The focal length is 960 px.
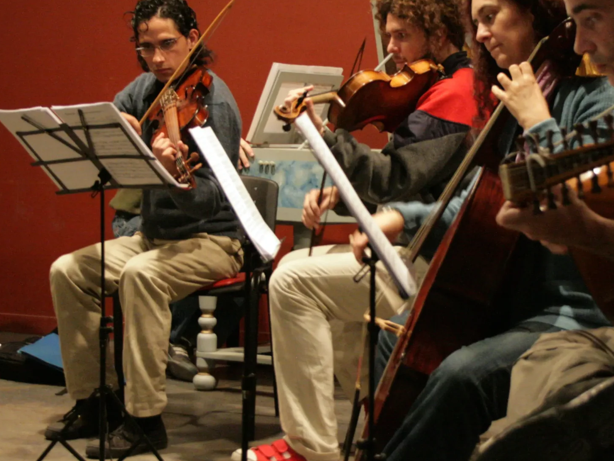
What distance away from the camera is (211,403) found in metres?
3.71

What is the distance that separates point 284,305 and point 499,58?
98 cm

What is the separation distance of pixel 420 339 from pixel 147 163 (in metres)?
0.98

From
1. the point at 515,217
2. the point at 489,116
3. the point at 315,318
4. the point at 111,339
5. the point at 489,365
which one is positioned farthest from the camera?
the point at 111,339

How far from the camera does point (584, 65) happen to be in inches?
80.4

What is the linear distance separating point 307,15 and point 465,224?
254 cm

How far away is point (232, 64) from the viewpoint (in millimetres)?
4432

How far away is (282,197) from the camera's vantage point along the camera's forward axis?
11.9 feet

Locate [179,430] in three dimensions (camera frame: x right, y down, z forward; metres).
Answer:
(-0.43, 0.68, 3.35)

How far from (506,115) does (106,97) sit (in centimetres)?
304

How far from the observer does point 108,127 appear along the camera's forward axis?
2.56 metres

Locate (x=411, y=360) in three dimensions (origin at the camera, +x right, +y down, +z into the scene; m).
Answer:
(0.22, 0.28, 2.06)

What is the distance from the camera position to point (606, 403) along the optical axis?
4.35 ft

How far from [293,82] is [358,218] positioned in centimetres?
191

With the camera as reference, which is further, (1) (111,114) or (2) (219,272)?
(2) (219,272)

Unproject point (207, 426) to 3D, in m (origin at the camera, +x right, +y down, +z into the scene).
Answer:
(-0.34, 0.68, 3.41)

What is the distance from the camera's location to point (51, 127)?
2639mm

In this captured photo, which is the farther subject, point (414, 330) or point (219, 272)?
point (219, 272)

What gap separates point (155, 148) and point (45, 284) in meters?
2.18

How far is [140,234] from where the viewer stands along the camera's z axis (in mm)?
3368

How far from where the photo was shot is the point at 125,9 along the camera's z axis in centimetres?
462

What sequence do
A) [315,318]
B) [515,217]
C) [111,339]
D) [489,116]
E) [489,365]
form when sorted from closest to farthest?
[515,217], [489,365], [489,116], [315,318], [111,339]

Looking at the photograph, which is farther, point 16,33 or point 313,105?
point 16,33
